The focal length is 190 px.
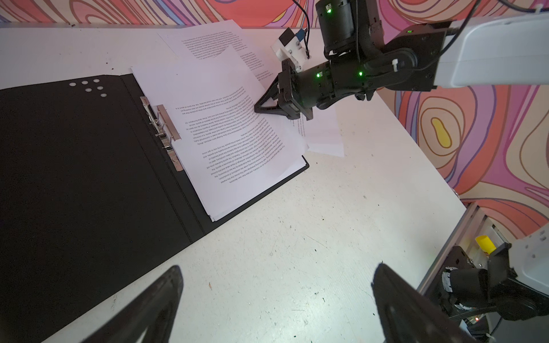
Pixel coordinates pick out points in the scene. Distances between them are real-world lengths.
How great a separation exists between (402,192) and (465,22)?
355 mm

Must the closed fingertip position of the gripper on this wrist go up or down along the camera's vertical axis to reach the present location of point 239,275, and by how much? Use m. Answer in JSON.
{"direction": "down", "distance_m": 0.093}

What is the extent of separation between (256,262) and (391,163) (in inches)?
16.69

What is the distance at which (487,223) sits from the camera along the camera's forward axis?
1.777 feet

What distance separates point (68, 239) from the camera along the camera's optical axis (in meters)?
0.227

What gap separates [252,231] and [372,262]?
23.5cm

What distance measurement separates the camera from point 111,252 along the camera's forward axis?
0.237 meters

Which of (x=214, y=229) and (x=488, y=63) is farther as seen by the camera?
(x=214, y=229)

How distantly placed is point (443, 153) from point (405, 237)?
0.348 meters

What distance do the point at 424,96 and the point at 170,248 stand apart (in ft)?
2.454

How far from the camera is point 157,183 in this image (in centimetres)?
28.8

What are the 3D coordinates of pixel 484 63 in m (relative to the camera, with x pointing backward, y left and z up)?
(-0.202, -0.220, 0.104)

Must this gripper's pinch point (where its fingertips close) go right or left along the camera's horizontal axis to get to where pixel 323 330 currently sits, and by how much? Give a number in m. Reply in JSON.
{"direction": "right", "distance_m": 0.071}

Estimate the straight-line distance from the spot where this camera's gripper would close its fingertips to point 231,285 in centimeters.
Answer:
21.1

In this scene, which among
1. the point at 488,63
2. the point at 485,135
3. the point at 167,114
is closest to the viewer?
the point at 488,63

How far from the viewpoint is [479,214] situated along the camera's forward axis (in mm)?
548

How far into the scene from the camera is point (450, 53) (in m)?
0.210

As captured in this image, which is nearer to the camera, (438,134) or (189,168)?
(189,168)

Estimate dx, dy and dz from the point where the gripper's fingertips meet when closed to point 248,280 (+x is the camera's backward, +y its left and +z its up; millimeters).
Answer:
(-184, 39, -101)

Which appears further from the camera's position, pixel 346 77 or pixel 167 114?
pixel 167 114

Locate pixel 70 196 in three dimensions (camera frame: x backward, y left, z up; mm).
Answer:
(-245, 263, -34)

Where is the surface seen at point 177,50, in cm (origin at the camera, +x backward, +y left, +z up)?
(-41.5, 21.4, 23.9)

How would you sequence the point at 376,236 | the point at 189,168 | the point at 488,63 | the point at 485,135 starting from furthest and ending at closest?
1. the point at 485,135
2. the point at 376,236
3. the point at 189,168
4. the point at 488,63

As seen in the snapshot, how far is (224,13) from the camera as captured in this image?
51.1 cm

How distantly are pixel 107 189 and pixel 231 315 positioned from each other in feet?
0.761

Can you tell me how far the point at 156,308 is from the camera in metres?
0.079

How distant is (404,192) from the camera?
0.476 m
